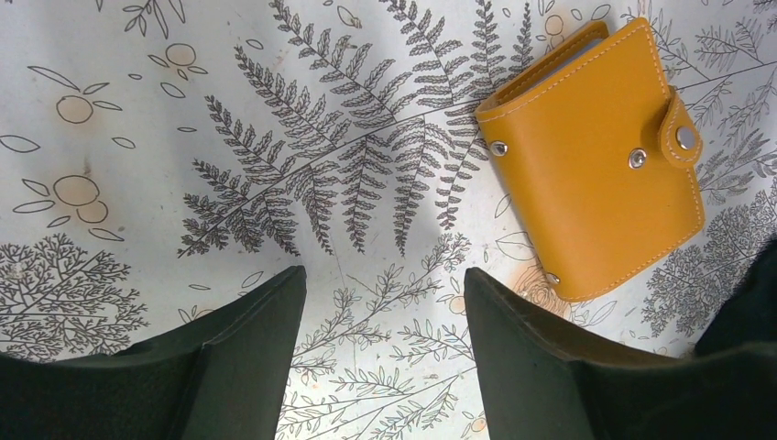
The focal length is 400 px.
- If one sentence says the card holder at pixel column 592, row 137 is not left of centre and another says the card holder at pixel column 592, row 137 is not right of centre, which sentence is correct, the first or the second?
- the first
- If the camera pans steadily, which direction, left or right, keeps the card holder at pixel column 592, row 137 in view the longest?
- right
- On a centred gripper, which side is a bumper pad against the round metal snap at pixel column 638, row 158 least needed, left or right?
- left
